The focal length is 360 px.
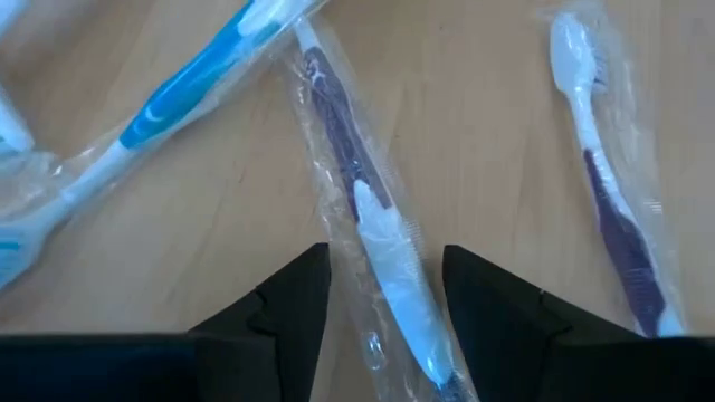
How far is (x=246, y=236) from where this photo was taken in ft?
0.358

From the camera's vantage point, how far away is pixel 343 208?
11.4cm

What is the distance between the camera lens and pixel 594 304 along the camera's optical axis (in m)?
0.113

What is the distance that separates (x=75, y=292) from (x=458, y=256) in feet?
0.352

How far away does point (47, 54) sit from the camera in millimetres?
118

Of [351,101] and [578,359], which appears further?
[351,101]

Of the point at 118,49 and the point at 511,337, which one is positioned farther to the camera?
the point at 118,49

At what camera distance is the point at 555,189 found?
0.121 meters

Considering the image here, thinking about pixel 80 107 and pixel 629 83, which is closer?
pixel 80 107

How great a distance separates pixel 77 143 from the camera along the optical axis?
0.365 ft

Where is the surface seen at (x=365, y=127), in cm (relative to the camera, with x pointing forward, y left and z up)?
(12.1, -0.3, 2.4)

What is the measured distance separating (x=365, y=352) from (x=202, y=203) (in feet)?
0.215

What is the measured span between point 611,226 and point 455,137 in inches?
2.26

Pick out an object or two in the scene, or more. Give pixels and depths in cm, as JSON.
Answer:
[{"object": "blue toothbrush", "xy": [183, 95], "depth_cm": 10.5}, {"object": "wrapped purple-and-white toothbrush", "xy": [369, 233], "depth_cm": 10.8}]

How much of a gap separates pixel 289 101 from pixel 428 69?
5.0cm

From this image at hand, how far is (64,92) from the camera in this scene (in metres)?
0.115

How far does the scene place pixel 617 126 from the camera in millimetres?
129

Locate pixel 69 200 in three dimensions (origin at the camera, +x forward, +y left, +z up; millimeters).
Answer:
(105, 83, 0)
